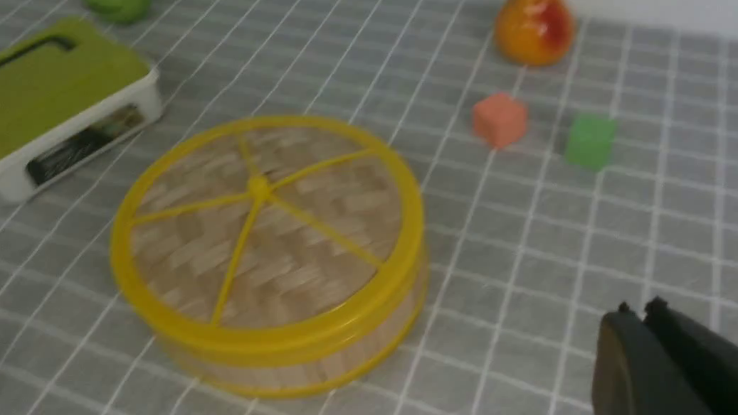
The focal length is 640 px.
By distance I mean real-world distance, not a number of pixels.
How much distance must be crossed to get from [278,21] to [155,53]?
0.489 feet

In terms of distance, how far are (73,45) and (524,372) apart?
514 millimetres

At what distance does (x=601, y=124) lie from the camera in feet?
1.852

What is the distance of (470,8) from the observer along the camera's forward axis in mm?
756

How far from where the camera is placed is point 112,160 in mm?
644

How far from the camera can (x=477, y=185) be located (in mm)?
578

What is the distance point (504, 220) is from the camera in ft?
1.801

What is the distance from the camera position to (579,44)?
2.276 ft

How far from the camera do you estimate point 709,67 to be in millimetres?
648

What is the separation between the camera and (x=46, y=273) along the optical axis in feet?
1.834

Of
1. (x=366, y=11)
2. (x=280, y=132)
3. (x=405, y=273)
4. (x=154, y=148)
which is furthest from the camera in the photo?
(x=366, y=11)

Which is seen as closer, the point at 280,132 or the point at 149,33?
the point at 280,132

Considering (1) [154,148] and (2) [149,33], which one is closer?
(1) [154,148]

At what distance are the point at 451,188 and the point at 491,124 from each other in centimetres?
7.1

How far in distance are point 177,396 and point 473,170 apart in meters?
0.314

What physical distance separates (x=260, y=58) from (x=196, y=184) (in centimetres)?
29.1

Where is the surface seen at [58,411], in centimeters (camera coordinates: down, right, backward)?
(14.7, -22.3, -47.1)

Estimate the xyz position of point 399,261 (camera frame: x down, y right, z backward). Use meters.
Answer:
(0.036, 0.020, -0.431)

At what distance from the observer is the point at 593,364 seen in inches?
18.05

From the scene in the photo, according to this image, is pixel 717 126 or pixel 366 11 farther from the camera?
pixel 366 11

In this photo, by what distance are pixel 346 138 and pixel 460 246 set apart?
0.131 meters

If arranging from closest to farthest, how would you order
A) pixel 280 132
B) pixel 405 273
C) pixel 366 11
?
pixel 405 273
pixel 280 132
pixel 366 11

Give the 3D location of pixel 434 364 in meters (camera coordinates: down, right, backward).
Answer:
(0.114, 0.048, -0.471)
